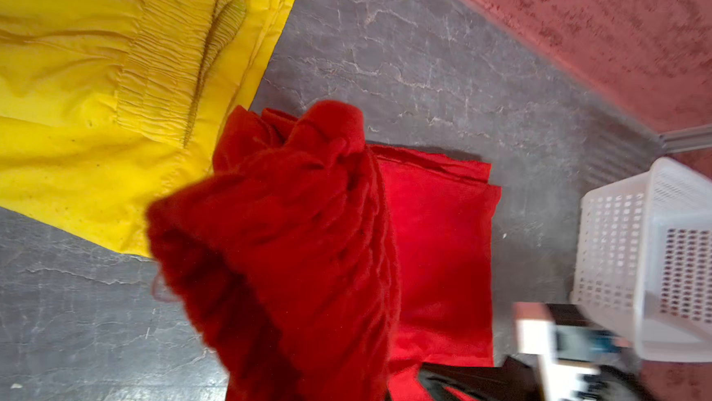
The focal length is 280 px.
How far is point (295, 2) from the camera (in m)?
0.296
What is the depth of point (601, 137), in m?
0.513
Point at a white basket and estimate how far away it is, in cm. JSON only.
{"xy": [660, 273], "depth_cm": 56.5}
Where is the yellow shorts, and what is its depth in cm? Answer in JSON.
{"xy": [111, 66], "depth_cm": 20.2}
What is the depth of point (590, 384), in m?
0.205
